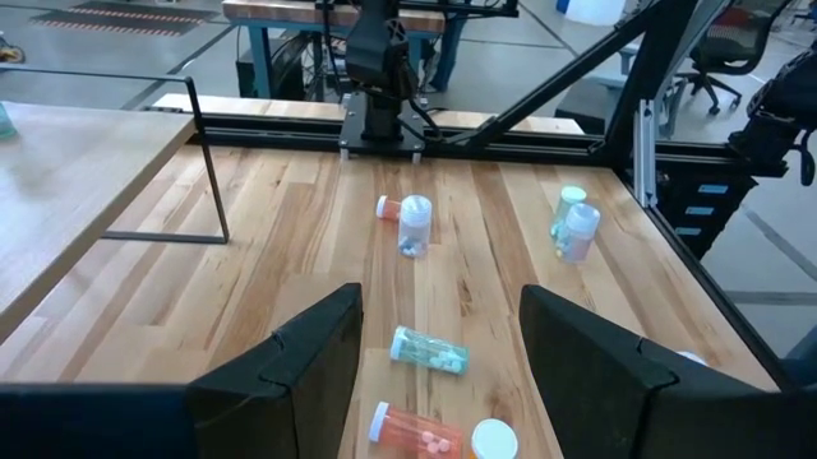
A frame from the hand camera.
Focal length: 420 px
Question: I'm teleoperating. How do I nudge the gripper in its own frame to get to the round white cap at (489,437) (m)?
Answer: right: 0.047 meters, down: 0.189 meters, forward: 0.136 meters

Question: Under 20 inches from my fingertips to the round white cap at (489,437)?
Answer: yes

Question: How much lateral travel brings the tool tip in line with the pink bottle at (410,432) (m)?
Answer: left: 0.011 meters

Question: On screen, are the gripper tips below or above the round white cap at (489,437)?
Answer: above

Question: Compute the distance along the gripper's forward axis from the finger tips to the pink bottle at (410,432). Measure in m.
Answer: ~0.137 meters

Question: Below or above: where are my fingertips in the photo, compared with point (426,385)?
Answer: above

